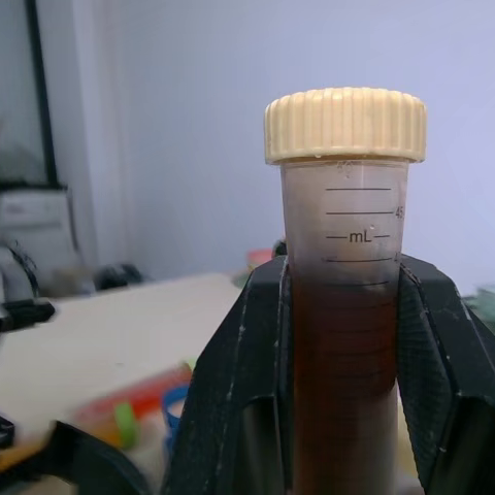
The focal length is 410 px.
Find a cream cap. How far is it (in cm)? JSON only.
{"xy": [332, 121], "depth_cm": 7.0}
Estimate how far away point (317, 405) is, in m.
0.084
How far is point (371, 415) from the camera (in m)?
0.085
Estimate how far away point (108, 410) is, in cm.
32.4
